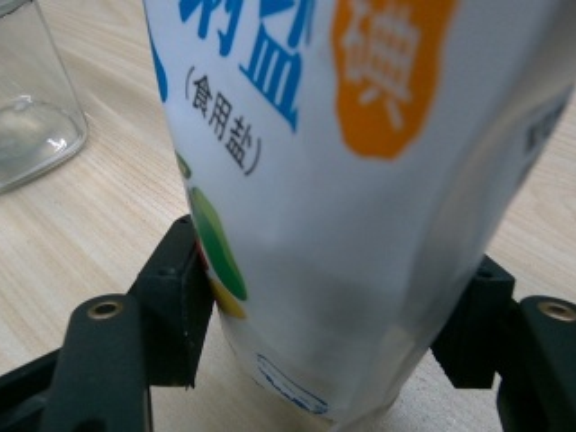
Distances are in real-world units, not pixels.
Prompt: What's the distance between pixel (119,297) and pixel (423,366)? No need to be exact.
Response: 9 centimetres.

Prompt: Is pixel (423,366) farther from the camera than pixel (87,324), or is it the other way around?
Response: Pixel (423,366).

Prompt: Depth estimate for pixel (200,263), please. No need to be exact.
Response: 8 centimetres.

Prompt: how far away is pixel (81,337) from the camera in this shot
No need to be exact.
Response: 6 centimetres.

Prompt: Is it the case that pixel (51,89) lies farther from the camera than pixel (119,297)? True or false?
Response: True.

Prompt: In this image, is pixel (558,303) over 13 centimetres away from the camera? True or false?
Response: False.

